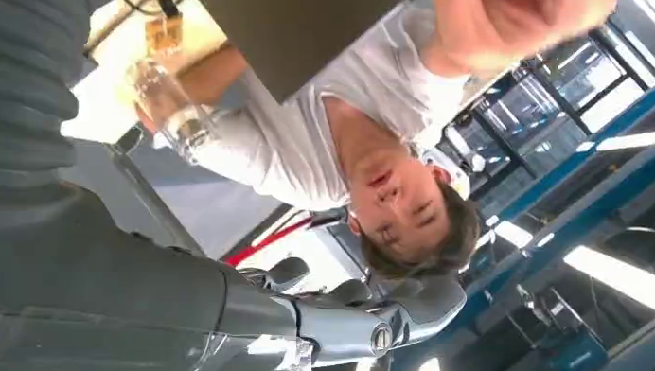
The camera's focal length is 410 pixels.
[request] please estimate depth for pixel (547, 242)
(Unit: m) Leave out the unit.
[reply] 3.54
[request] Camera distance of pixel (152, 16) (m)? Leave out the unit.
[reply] 0.52
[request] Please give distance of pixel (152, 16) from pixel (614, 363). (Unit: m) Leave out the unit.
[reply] 2.49
